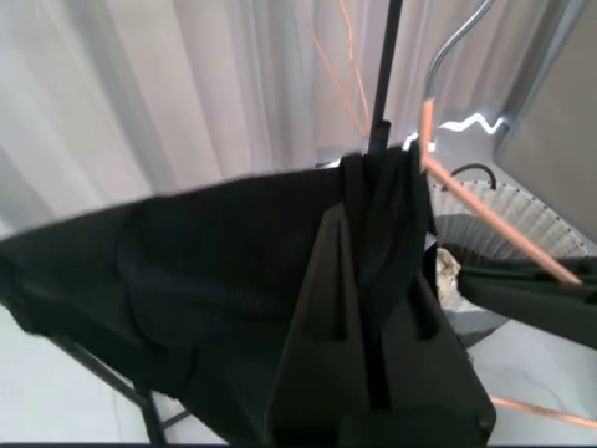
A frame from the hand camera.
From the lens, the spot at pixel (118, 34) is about 104 cm away.
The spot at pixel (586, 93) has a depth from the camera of 137 cm.
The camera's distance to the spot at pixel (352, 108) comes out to 157 cm.
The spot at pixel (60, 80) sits 107 cm from the camera.
